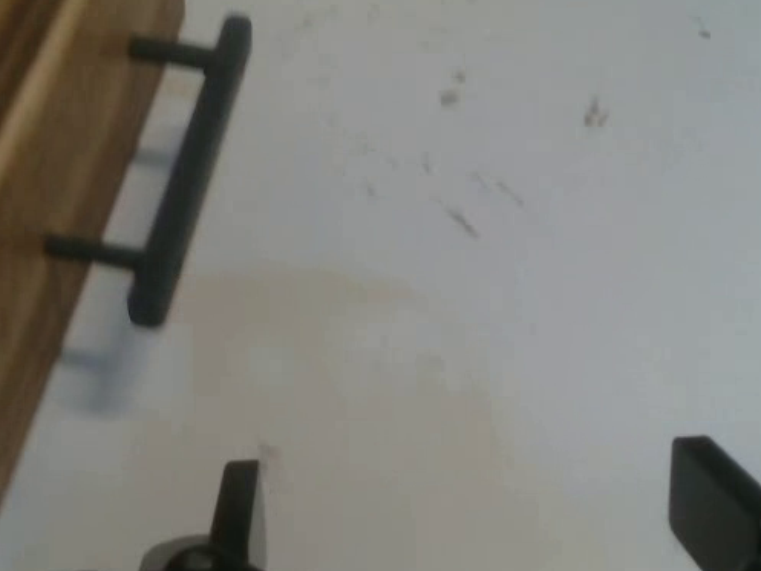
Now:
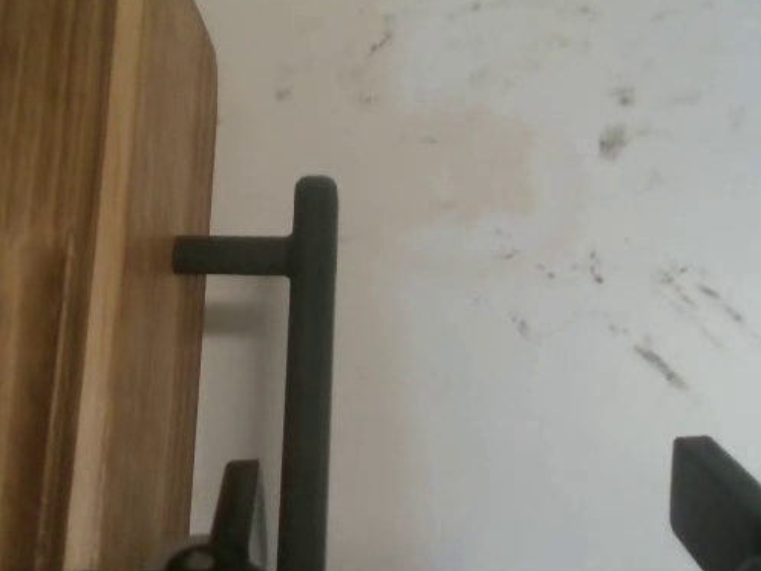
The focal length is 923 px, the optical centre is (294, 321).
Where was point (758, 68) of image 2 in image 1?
[554, 77]
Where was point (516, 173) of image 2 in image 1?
[383, 108]
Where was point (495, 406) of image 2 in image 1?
[342, 233]
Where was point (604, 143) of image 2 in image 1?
[445, 101]
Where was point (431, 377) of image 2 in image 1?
[299, 210]
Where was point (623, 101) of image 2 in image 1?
[462, 82]
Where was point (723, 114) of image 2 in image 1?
[527, 97]
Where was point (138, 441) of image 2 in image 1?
[81, 105]
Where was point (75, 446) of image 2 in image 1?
[45, 40]
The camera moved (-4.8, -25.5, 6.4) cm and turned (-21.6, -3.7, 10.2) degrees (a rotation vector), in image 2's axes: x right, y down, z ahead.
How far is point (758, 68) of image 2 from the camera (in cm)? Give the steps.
Same point in image 1: (554, 77)
Lens distortion: small
Without the rotation = (554, 77) rotated by (21.6, 3.7, -10.2) degrees = (589, -433)
Disparity in y = -433 - 68 = -501 px
Pixels from centre = -433 - 321 = -754 px
Depth = (focal length * move down - pixels from centre * move ahead) / disparity = (923 * (-25.5) - (-754) * 6.4) / (-501) = (-23536.5 - (-4825.6)) / (-501) = -18710.9 / (-501) = 37.3 cm
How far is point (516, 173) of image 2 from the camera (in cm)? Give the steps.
Same point in image 1: (383, 108)
Lens distortion: small
Without the rotation = (383, 108) rotated by (21.6, 3.7, -10.2) degrees = (384, -340)
Disparity in y = -340 - 173 = -513 px
Pixels from centre = -340 - 321 = -661 px
Depth = (focal length * move down - pixels from centre * move ahead) / disparity = (923 * (-25.5) - (-661) * 6.4) / (-513) = (-23536.5 - (-4230.4)) / (-513) = -19306.1 / (-513) = 37.6 cm
